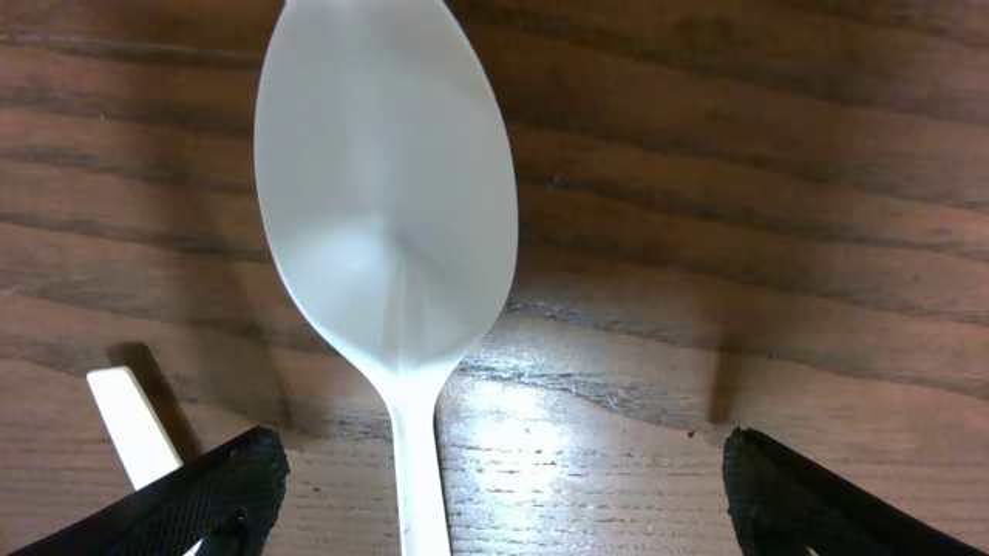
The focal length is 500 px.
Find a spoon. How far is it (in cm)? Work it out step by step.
Pixel: (387, 201)
Opposite edges: (282, 278), (512, 278)
Apparent size = 512 - 282 = 230 px
Real size ~ 3.6 cm
Distance = focal length * real size / apparent size = 500 * 3.6 / 230 = 7.8 cm
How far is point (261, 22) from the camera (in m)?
0.07
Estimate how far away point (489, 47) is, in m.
0.07
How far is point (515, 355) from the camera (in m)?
0.10
